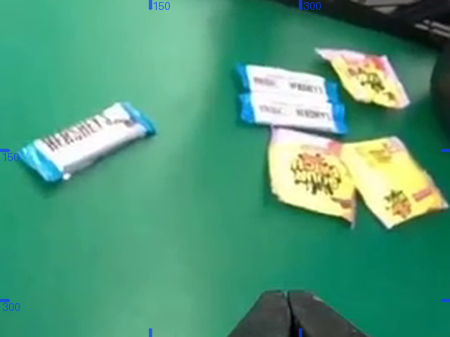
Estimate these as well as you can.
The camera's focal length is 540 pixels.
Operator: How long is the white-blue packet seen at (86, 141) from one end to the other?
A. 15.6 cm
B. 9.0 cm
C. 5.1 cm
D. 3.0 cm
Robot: B
